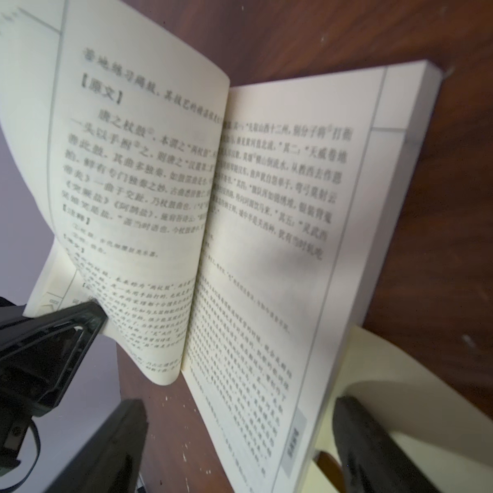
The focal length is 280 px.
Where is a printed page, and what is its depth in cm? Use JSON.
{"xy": [321, 139], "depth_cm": 9.2}
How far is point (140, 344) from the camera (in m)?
0.170
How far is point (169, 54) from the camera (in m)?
0.096
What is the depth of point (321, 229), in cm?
9.4
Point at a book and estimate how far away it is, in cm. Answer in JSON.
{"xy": [220, 199], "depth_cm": 14.8}
